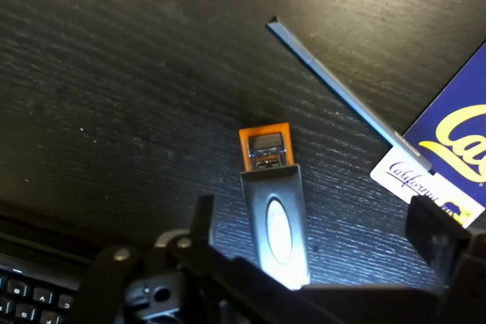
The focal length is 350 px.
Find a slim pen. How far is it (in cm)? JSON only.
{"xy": [346, 93], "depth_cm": 23.7}
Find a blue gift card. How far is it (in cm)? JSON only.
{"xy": [471, 130], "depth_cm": 25.0}
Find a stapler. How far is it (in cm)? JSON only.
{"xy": [274, 217], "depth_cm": 18.7}
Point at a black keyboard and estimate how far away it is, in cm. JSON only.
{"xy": [1, 308], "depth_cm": 27.0}
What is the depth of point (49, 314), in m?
0.271
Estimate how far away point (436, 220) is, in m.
0.138
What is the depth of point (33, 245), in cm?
26.8
